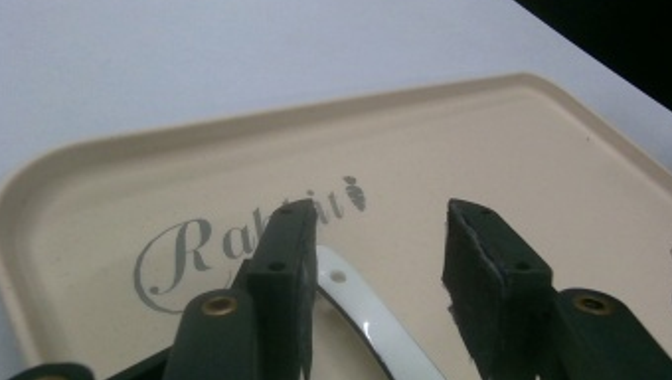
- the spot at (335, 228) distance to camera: 17.1 cm
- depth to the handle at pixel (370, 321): 14.1 cm
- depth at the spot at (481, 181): 23.3 cm
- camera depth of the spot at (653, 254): 24.7 cm
